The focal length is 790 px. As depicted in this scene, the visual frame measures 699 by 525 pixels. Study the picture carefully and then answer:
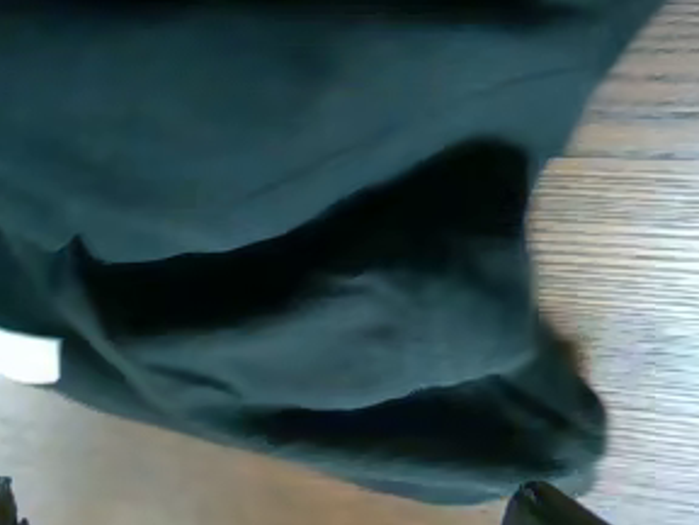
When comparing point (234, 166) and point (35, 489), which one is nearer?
point (234, 166)

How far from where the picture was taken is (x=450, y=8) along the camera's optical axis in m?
0.143

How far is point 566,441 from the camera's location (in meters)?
0.212

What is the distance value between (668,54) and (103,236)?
131mm

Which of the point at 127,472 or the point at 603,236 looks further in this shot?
the point at 127,472

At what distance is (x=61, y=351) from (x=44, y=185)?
3.46 inches

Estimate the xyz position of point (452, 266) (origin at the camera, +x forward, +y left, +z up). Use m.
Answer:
(0.162, -0.020, -0.001)

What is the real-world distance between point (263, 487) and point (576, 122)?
168 mm

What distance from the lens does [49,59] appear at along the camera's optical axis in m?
0.134

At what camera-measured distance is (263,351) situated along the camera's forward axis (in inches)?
6.93

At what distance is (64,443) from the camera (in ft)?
0.916

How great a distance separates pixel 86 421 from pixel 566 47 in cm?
20.5

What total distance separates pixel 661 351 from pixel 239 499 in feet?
0.480

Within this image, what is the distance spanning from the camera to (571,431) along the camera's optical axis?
213mm

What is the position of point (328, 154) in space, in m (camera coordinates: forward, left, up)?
(0.151, 0.004, 0.021)

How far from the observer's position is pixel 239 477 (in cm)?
27.1

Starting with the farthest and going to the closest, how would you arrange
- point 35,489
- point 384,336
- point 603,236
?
1. point 35,489
2. point 603,236
3. point 384,336

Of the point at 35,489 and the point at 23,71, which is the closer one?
the point at 23,71

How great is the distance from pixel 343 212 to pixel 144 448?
14.5 centimetres

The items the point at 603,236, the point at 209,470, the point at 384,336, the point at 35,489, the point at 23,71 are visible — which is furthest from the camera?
the point at 35,489

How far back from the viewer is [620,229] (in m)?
0.204

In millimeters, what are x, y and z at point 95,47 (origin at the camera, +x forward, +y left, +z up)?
(132, 44, 37)

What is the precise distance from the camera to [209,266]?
0.178 m
